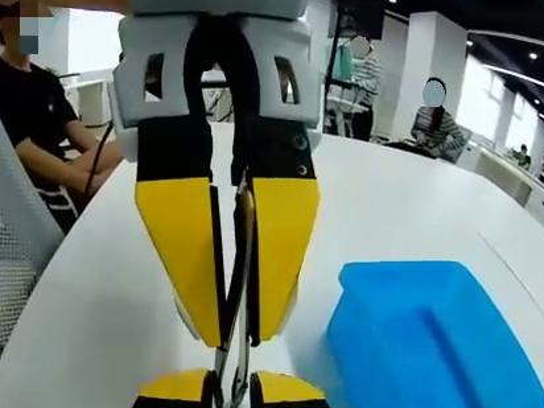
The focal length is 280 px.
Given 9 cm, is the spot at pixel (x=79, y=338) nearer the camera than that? no
